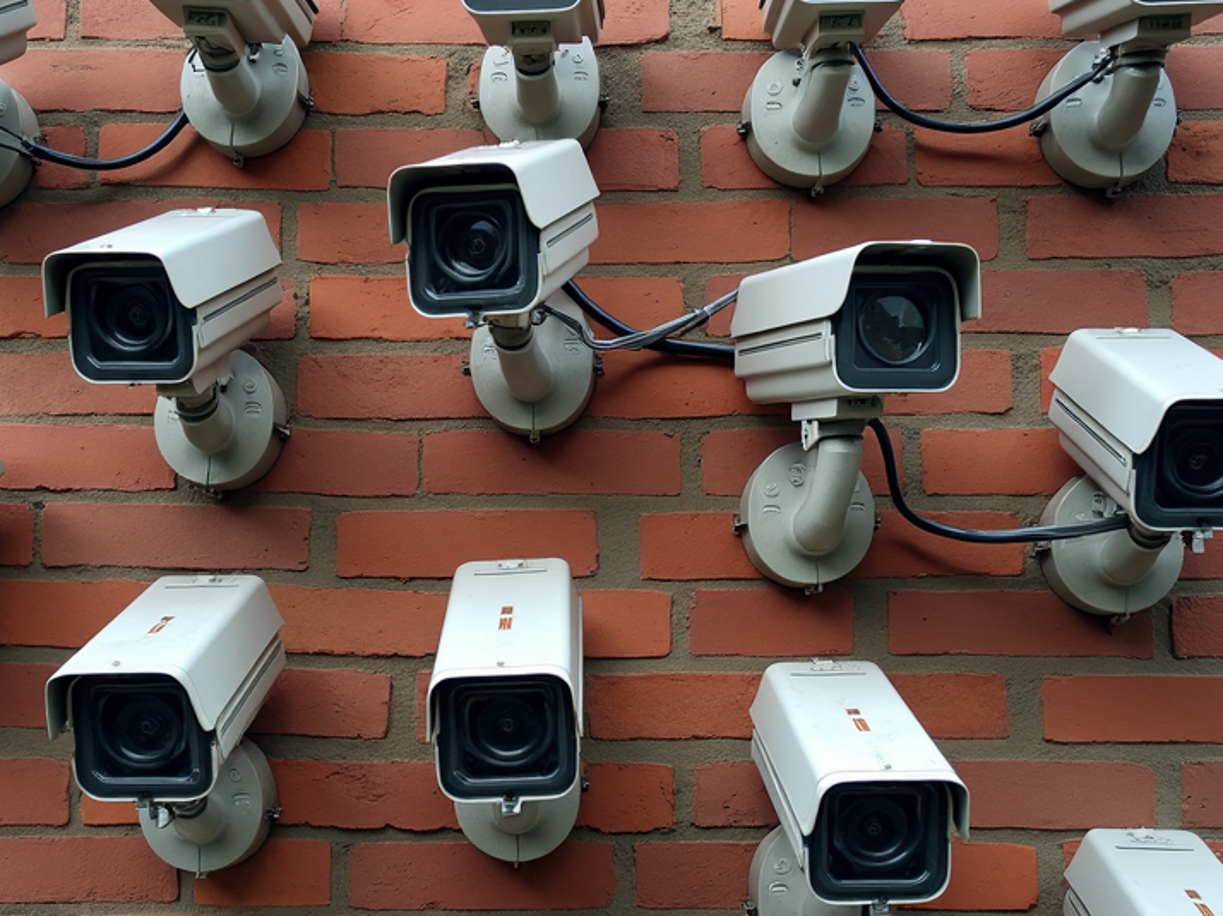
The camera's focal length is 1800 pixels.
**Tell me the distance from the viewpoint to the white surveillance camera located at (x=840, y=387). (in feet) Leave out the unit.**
4.2

